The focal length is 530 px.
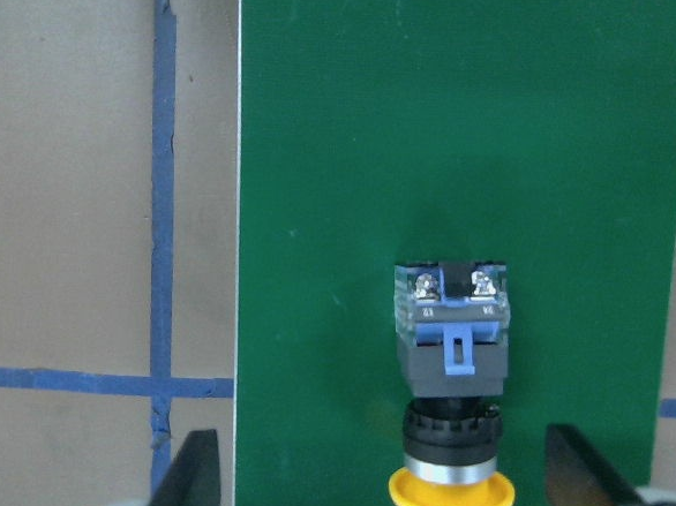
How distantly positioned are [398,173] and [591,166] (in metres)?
0.065

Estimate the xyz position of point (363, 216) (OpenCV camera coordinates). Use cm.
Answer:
(0.9, -1.3, 18.2)

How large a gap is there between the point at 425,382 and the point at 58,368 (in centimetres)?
19.4

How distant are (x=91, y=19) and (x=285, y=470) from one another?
21.2cm

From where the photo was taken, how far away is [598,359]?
0.614 feet

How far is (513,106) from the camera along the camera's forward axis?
17.7 centimetres

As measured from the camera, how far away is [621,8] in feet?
0.568

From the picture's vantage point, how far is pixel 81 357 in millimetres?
262

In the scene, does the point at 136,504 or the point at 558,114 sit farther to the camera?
the point at 136,504

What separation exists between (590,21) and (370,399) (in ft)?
0.487

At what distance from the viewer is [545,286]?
184 mm

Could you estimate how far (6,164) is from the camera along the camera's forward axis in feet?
0.819

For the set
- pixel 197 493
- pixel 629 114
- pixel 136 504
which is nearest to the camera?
pixel 197 493

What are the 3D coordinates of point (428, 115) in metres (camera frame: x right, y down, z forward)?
(0.030, -0.046, 0.178)

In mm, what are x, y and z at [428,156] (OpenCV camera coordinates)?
(31, -33, 180)

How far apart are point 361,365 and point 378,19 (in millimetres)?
118

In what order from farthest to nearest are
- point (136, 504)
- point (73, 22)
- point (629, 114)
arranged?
point (136, 504), point (73, 22), point (629, 114)

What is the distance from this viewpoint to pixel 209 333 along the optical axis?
260mm

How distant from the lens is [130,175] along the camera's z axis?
0.250 metres

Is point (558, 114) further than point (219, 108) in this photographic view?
No

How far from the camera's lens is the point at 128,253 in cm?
25.5

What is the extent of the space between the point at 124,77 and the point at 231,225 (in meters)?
0.083

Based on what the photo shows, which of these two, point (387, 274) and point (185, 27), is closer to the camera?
point (387, 274)
